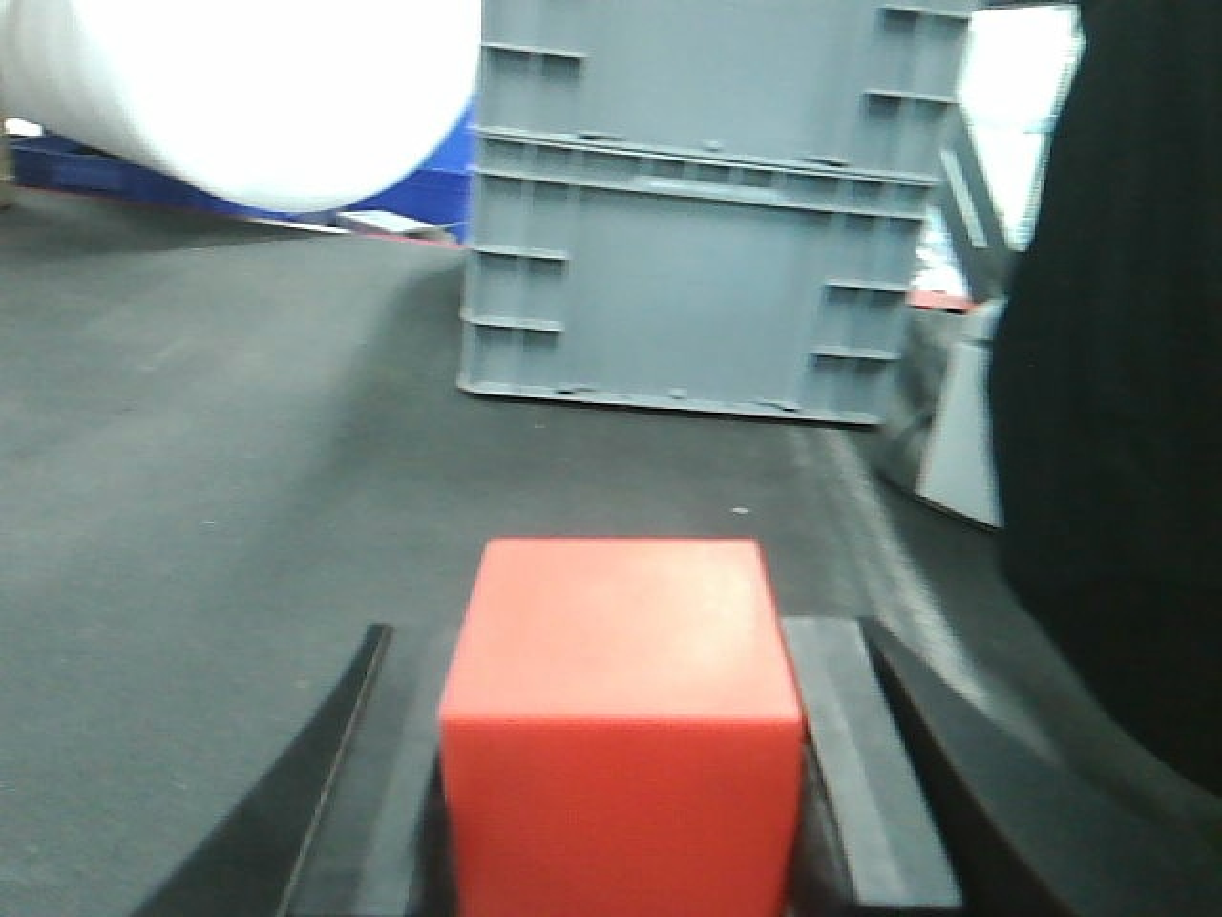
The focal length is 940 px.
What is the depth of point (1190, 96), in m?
0.357
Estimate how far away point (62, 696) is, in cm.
44.0
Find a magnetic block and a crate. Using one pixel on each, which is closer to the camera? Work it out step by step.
Magnetic block: pixel (623, 705), depth ~ 8.6 cm
Crate: pixel (686, 251), depth ~ 81.5 cm
Compare the depths: 8.6 < 81.5
Answer: magnetic block
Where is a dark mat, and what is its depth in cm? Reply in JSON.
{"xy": [230, 478], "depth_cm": 65.9}
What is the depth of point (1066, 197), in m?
0.423
